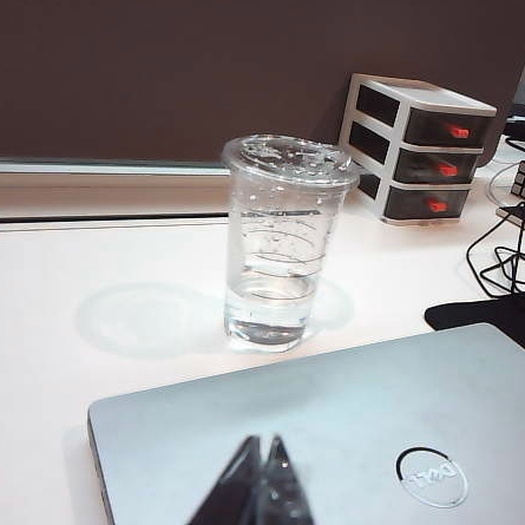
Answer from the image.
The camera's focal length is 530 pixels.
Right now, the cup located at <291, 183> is 9.8 inches from the gripper tips.
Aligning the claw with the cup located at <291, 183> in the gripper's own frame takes 0.3 inches left and 1.9 inches down.
